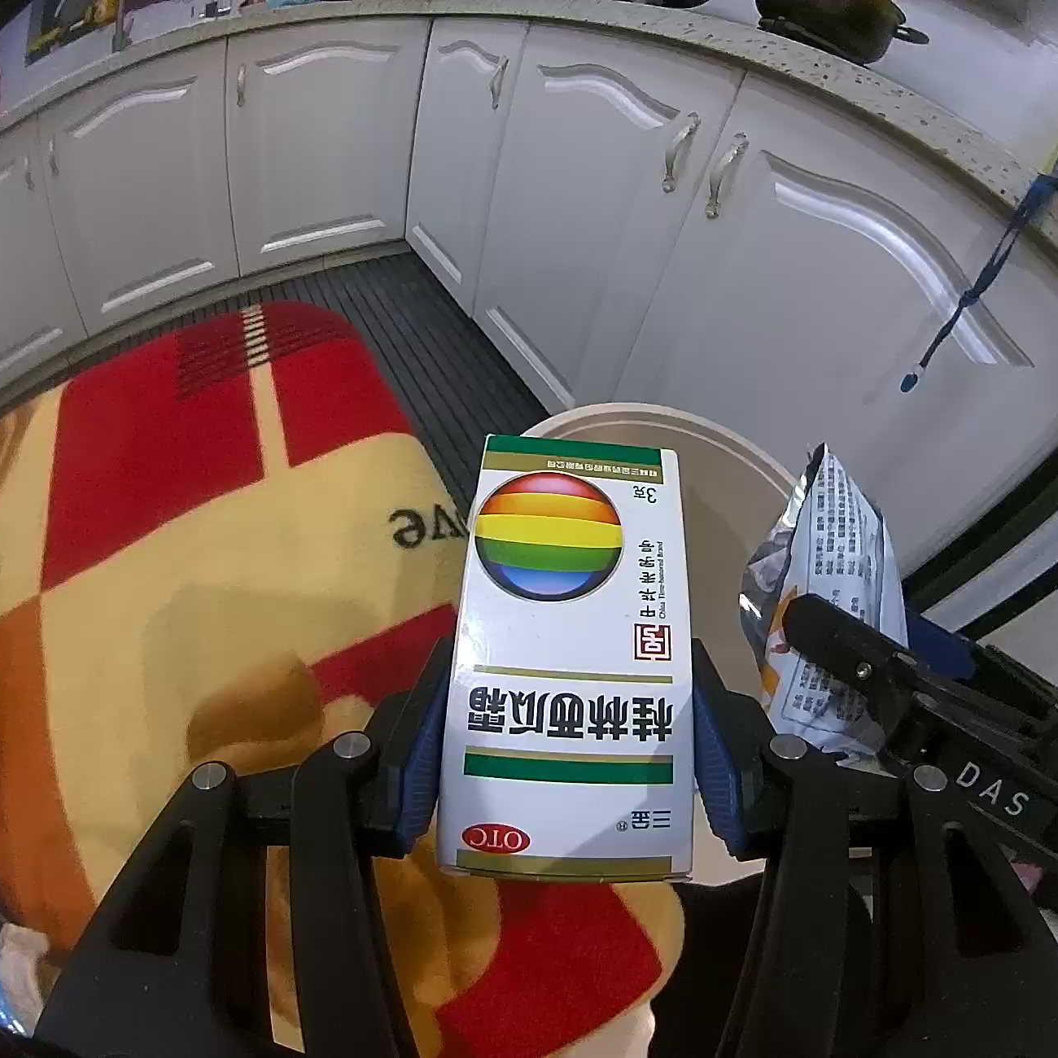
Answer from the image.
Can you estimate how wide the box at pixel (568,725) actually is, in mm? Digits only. 49
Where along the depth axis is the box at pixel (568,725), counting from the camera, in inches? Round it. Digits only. 4
